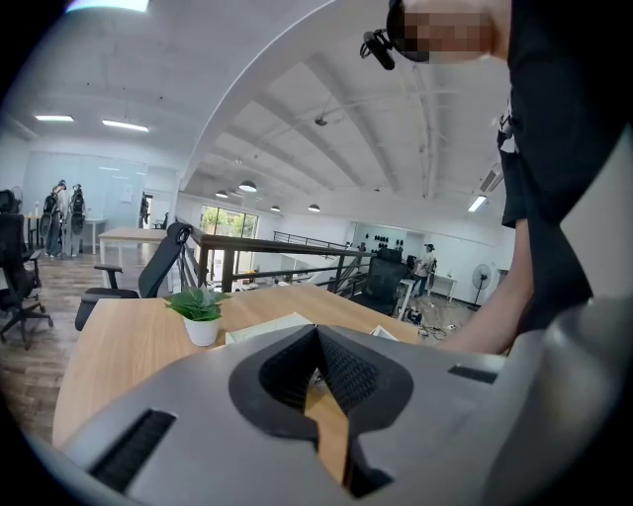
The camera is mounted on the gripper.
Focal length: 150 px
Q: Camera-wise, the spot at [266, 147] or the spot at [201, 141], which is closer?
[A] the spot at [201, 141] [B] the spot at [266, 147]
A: [A]
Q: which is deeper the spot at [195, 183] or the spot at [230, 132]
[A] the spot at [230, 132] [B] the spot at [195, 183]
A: [B]
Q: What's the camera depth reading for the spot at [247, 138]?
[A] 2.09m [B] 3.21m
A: [B]
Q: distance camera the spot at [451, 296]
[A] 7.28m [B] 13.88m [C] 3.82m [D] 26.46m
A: [C]
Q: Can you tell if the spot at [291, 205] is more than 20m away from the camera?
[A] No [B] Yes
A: [A]
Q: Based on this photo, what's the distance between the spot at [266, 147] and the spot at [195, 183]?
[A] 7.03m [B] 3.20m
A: [B]
